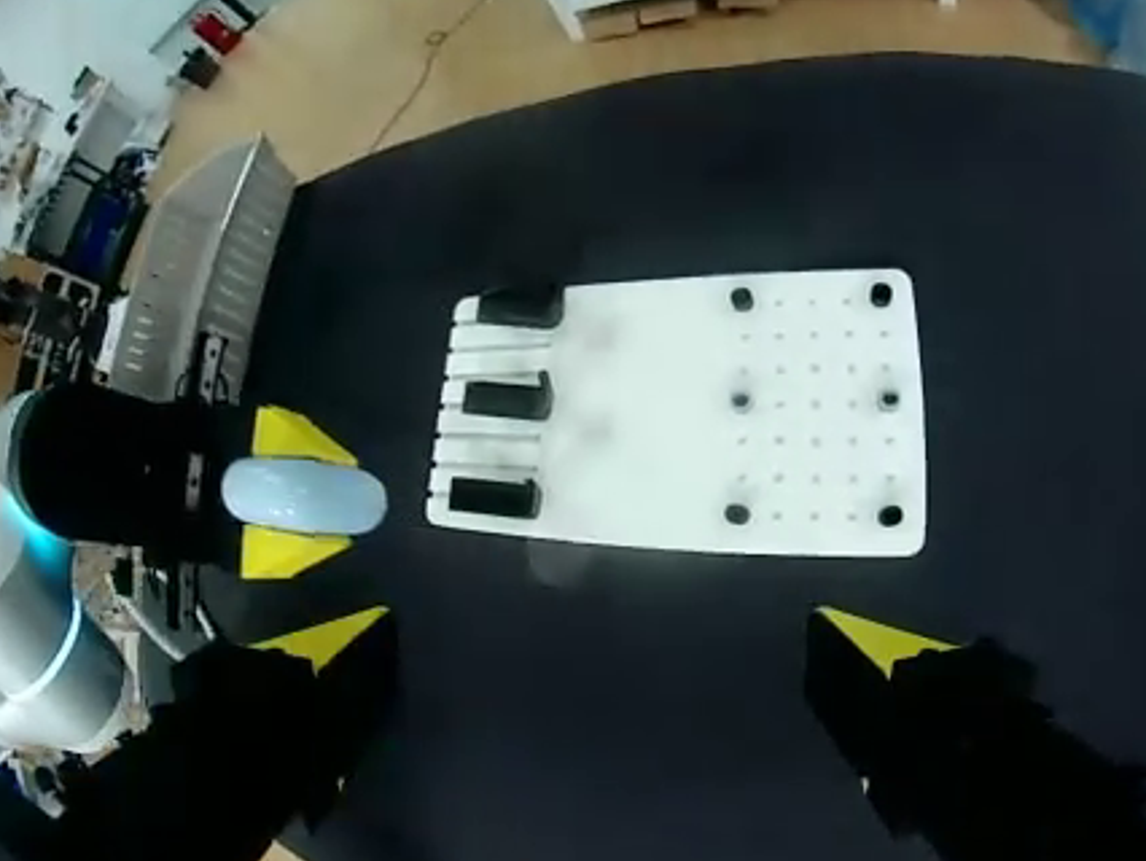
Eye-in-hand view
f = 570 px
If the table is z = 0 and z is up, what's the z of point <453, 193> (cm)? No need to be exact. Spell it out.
zero centimetres
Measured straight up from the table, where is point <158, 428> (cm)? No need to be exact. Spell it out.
nineteen centimetres
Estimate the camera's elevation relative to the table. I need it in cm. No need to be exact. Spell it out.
thirty centimetres
